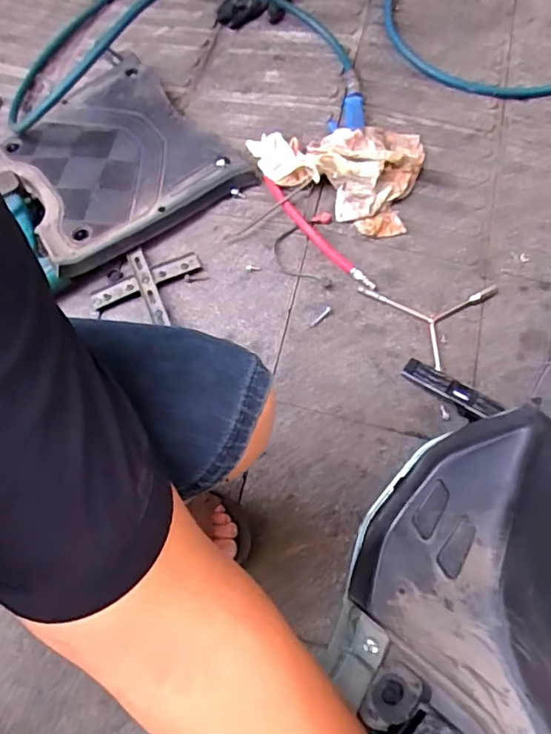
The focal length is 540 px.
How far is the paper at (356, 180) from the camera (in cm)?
93.3
